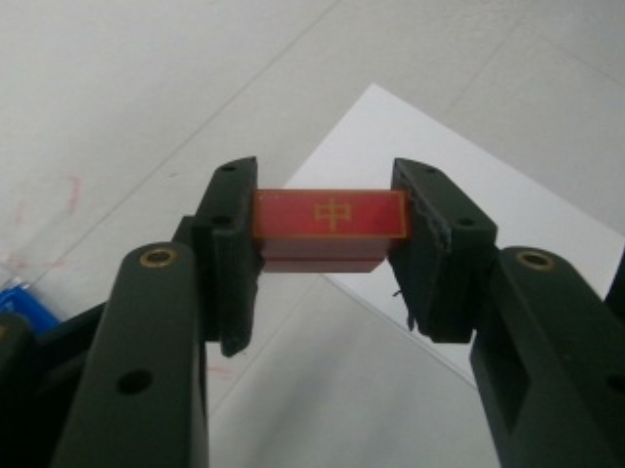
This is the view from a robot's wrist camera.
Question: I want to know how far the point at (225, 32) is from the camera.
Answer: Somewhere near 23.5 cm.

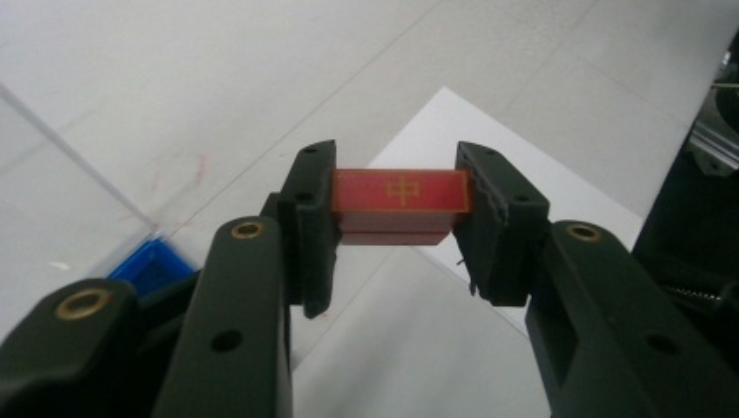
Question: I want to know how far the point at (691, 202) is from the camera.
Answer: Somewhere near 29.5 cm.

